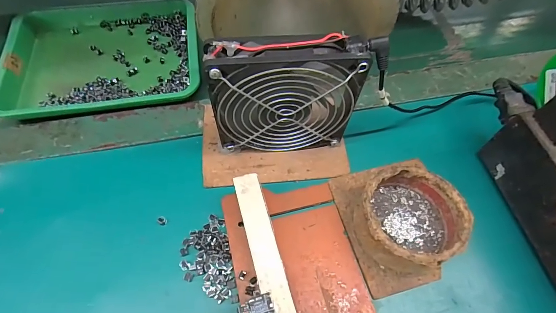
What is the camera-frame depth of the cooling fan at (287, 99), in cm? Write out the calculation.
Edge pixels: (202, 63), (371, 61)
Actual size across the line of sight ~ 14.6 cm
Size in the image = sqrt((371 - 202)**2 + (63 - 61)**2) = 169 px
Focal length ~ 310 px
Distance = focal length * actual size / size in the image = 310 * 14.6 / 169 = 26.8 cm
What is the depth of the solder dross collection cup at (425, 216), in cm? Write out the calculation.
Edge pixels: (366, 216), (473, 216)
Actual size across the line of sight ~ 9.1 cm
Size in the image = 473 - 366 = 107 px
Distance = focal length * actual size / size in the image = 310 * 9.1 / 107 = 26.4 cm
